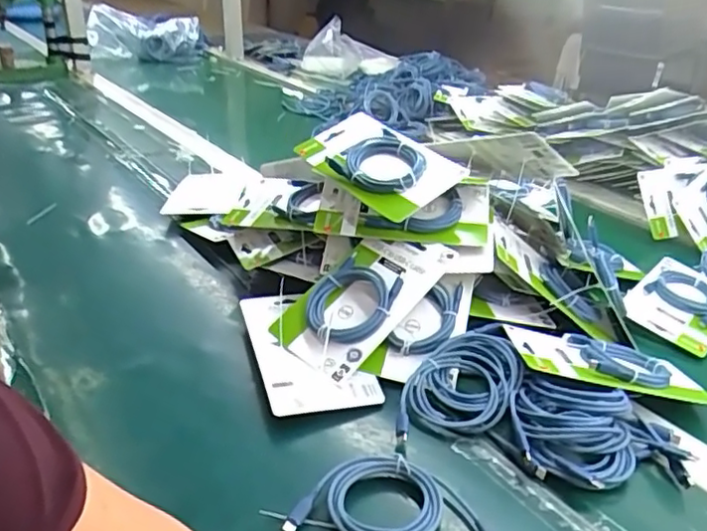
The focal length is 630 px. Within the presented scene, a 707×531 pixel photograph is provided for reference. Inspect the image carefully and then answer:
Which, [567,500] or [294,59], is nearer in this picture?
[567,500]

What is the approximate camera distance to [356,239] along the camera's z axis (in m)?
0.655

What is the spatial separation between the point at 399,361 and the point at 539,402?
0.438ft

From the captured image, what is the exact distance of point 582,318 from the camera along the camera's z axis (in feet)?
2.121

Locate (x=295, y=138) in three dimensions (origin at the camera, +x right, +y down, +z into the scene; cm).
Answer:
(-14.1, -30.9, 154.3)

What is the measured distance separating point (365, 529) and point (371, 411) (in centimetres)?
12.4

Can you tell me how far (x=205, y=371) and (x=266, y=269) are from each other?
0.158m

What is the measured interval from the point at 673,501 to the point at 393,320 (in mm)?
272

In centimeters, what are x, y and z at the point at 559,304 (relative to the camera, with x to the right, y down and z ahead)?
(21.0, 4.0, 63.9)

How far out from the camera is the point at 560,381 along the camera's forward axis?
1.739ft

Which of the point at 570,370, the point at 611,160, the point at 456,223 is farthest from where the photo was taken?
the point at 611,160

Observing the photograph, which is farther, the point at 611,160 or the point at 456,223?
the point at 611,160

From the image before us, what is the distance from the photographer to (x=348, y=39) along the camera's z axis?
177.5 cm

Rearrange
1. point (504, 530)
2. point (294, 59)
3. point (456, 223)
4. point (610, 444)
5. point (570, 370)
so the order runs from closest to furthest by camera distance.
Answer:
point (504, 530) → point (610, 444) → point (570, 370) → point (456, 223) → point (294, 59)

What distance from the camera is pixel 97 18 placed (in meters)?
1.872

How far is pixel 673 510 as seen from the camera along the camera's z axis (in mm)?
472

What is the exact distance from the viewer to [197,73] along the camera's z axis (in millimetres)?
1852

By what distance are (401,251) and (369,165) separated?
0.102 m

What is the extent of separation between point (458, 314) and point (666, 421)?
0.208 meters

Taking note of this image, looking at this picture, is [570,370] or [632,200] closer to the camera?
[570,370]

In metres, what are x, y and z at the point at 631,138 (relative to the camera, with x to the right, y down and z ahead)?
(0.443, -0.202, 0.991)

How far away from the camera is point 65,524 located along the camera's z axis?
0.270 meters

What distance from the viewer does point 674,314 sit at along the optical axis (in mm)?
698
